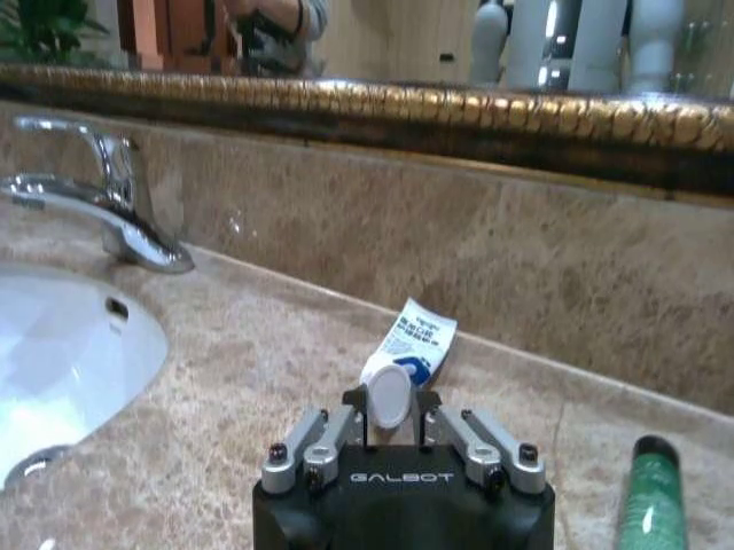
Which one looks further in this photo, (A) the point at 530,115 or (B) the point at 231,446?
(A) the point at 530,115

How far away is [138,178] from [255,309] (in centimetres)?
21.3

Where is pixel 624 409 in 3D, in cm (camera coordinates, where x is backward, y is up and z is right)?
(-29.7, -7.6, 20.5)

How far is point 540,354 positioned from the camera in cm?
35.3

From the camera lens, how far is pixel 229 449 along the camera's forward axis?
229 millimetres

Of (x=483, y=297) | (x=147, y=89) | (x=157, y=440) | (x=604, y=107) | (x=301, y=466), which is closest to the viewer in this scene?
(x=301, y=466)

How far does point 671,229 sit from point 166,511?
1.247ft

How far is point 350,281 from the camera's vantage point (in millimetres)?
432

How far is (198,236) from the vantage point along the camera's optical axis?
53.0cm

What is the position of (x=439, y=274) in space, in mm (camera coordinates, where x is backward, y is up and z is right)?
(-384, 7, 72)

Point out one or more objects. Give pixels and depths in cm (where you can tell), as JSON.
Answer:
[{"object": "tiny green bottle", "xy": [650, 502], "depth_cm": 19.3}, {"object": "tube", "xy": [413, 339]}, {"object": "basin", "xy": [69, 345]}, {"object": "chrome faucet", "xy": [120, 211], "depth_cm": 43.7}]

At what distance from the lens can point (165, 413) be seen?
0.826 feet

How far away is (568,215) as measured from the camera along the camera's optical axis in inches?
12.78

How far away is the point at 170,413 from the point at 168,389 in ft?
0.083

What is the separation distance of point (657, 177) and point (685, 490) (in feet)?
0.574

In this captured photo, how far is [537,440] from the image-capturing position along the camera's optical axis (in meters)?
0.259

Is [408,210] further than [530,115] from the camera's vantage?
Yes

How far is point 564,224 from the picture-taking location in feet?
1.072
